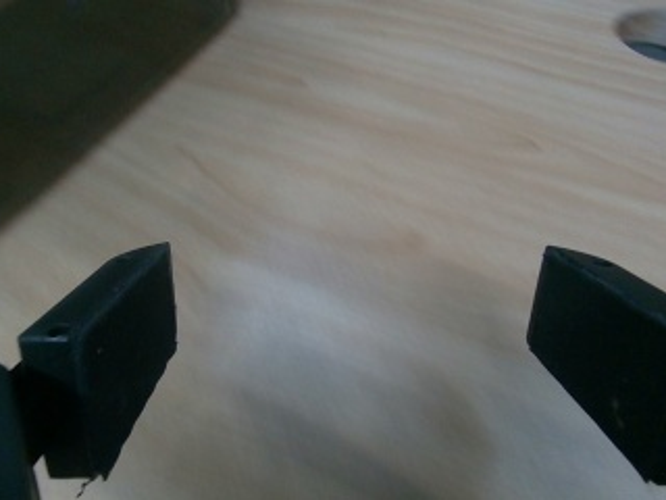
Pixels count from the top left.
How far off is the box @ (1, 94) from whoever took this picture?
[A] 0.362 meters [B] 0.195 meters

[B]

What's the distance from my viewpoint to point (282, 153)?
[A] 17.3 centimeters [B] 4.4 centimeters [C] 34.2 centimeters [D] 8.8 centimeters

[A]

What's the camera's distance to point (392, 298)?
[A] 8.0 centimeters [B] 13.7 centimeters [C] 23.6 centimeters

[B]

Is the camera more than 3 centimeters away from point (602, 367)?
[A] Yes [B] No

[A]

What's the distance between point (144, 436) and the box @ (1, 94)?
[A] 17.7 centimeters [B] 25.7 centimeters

[A]

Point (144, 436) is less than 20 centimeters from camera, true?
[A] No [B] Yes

[B]

